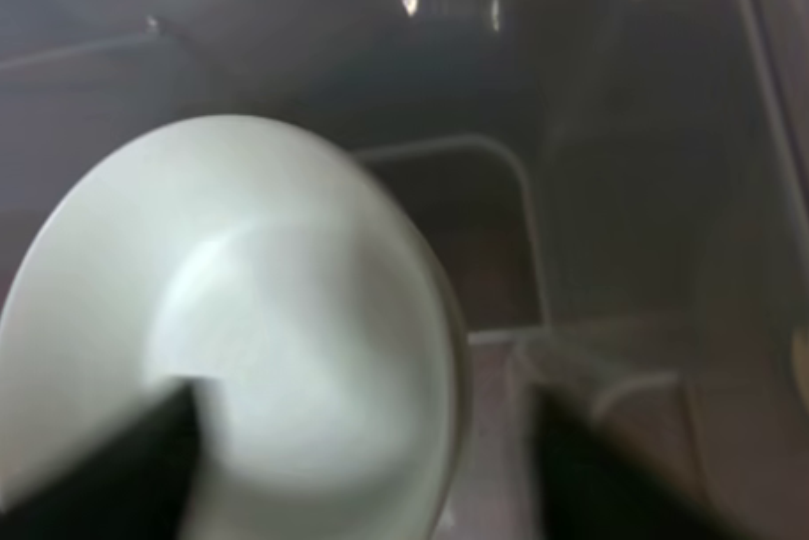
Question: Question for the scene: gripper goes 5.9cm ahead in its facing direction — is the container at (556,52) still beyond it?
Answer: yes

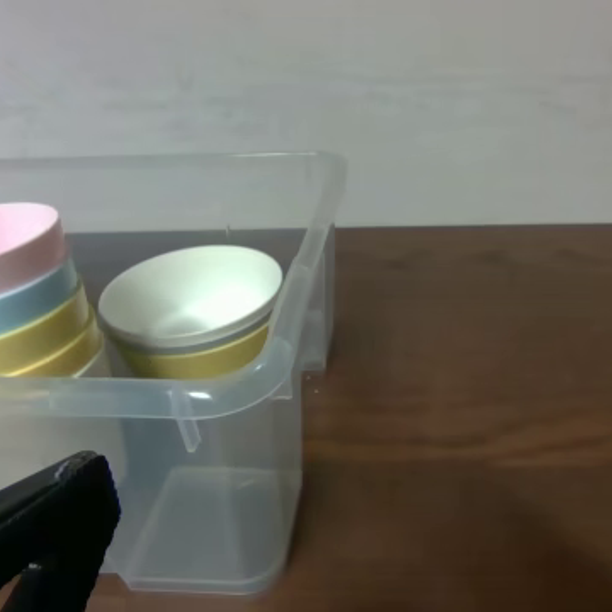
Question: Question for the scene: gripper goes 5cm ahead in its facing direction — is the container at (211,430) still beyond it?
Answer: yes

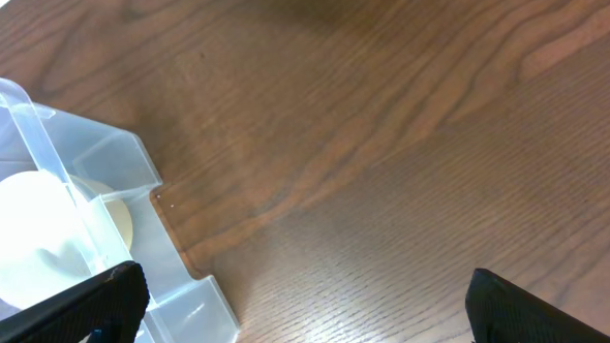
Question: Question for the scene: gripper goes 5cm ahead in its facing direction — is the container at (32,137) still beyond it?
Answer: yes

